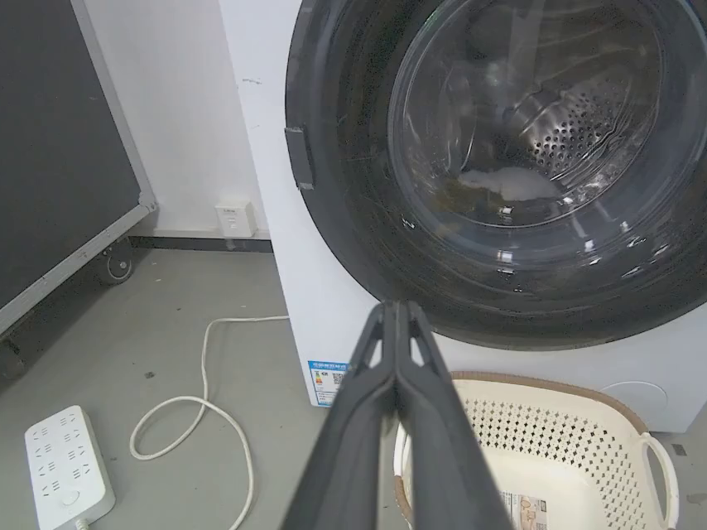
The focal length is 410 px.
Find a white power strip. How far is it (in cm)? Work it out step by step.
Location: (68, 473)
Edge pixels: (32, 487), (103, 464)
Span in the image = sqrt((103 - 32)^2 + (487 - 464)^2) = 75 px
True span ≈ 10.7 cm
Distance = focal length * true span / span in the image = 410 * 10.7 / 75 = 58.5 cm
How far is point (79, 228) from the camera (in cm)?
91.4
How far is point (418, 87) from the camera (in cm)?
41.0
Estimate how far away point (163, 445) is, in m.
0.69
